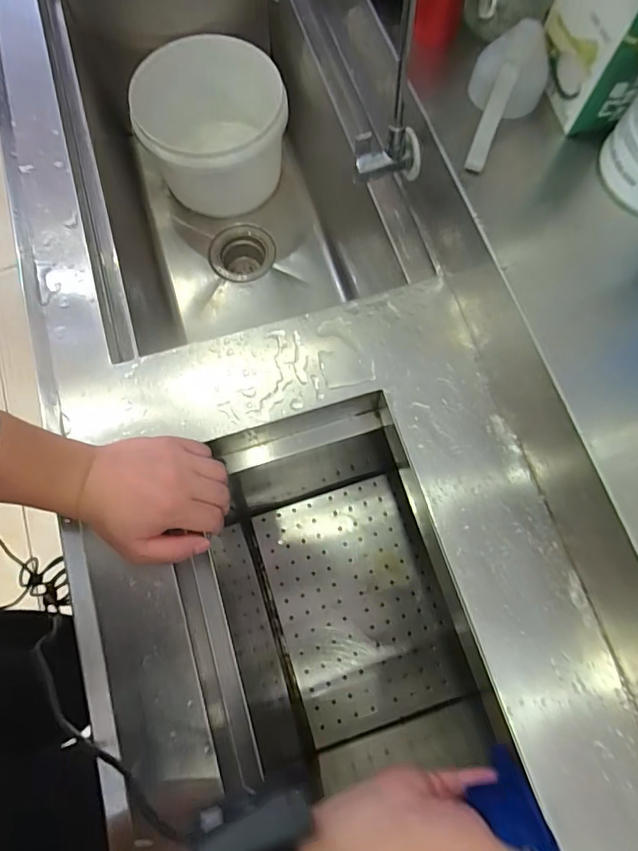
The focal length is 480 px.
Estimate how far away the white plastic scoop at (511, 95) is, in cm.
38.5
